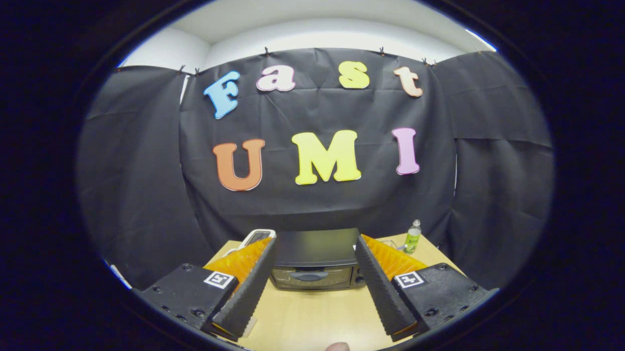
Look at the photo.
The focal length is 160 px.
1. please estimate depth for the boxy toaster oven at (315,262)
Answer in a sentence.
From the viewpoint of this photo, the boxy toaster oven at (315,262) is 0.410 m away.
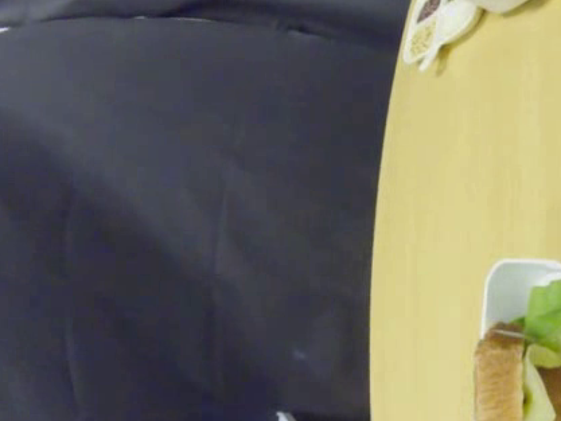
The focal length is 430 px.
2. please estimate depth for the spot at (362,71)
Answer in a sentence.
From the viewpoint of this photo, the spot at (362,71) is 0.874 m away.
